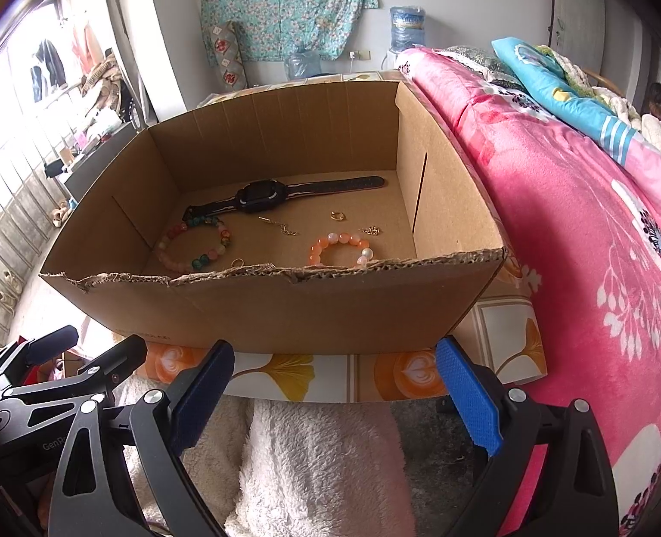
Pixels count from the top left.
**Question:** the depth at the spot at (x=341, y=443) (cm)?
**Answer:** Around 17.3 cm.

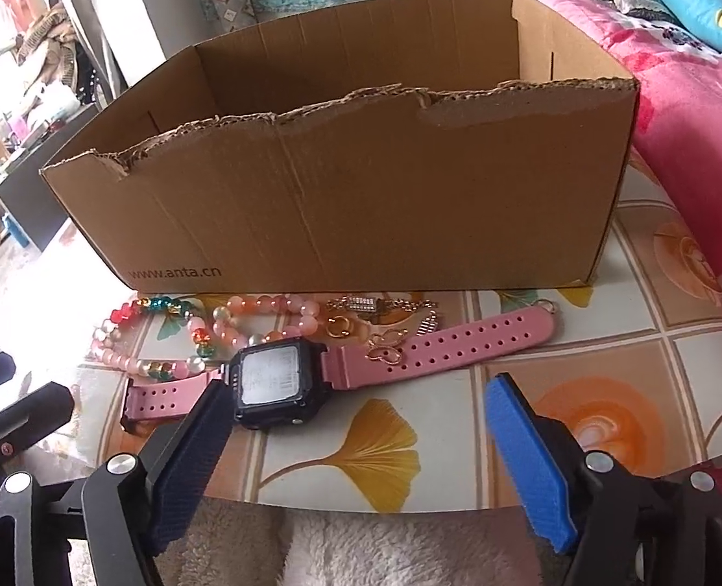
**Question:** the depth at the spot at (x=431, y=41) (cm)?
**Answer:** Around 28.5 cm.

